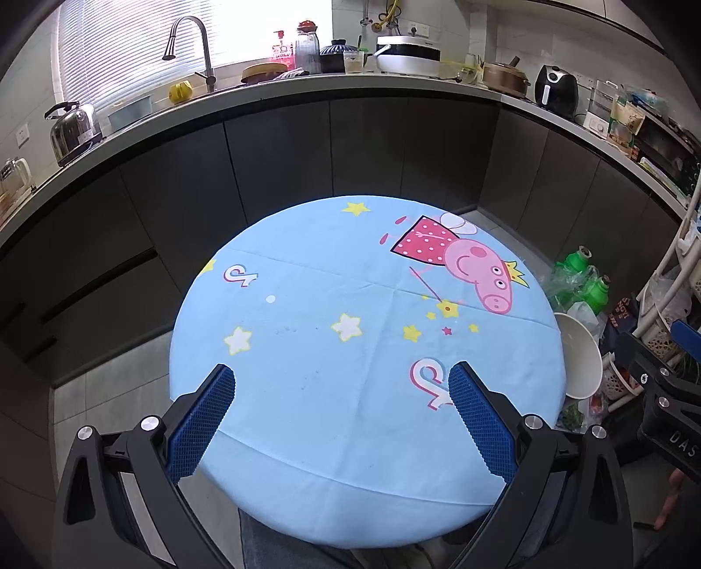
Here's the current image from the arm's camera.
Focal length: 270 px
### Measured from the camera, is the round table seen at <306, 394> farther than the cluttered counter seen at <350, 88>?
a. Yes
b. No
b

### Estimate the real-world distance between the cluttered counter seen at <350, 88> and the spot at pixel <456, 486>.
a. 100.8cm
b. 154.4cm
a

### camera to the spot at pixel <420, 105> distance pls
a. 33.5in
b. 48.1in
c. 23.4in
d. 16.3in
a

